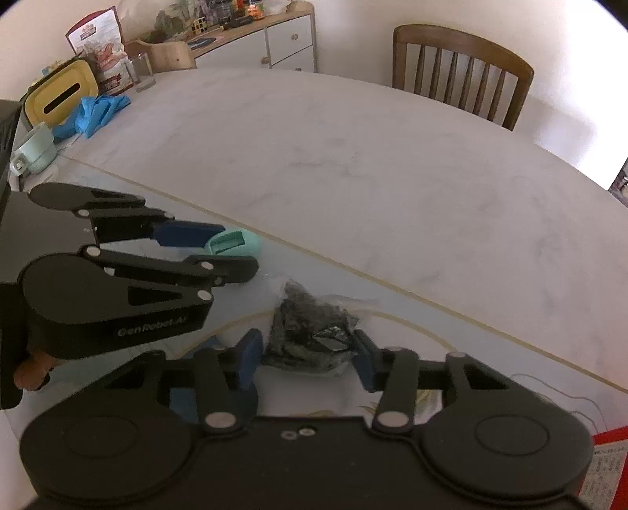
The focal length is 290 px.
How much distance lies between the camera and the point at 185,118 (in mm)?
344

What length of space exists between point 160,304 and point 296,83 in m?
0.389

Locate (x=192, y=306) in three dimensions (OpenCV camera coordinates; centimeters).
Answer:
(-4.9, 1.6, 11.6)

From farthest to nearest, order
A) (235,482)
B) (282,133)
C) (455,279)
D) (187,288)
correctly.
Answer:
(282,133) > (455,279) > (187,288) > (235,482)

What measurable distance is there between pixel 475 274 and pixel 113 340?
0.220 m

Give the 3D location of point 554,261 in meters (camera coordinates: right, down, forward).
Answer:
(0.215, -0.006, 0.189)

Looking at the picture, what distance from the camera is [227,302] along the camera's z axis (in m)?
0.192

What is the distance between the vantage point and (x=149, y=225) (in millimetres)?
162

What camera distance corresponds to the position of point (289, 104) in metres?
0.332

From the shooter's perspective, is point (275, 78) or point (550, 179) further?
point (275, 78)

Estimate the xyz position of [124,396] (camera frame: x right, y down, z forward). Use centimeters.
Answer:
(-4.6, 3.2, 5.7)

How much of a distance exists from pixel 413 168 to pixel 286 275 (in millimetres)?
160

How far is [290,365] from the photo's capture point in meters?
0.143

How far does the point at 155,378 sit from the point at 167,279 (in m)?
0.066

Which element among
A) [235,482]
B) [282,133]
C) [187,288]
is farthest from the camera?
[282,133]

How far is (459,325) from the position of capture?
17.1 cm

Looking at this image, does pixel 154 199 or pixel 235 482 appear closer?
pixel 235 482

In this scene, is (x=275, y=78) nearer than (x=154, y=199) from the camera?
No

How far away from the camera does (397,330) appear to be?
0.174 meters

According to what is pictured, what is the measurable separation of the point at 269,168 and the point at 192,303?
182mm

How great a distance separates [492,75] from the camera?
0.627 metres

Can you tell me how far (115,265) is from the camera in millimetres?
109

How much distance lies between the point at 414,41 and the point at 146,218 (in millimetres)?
908
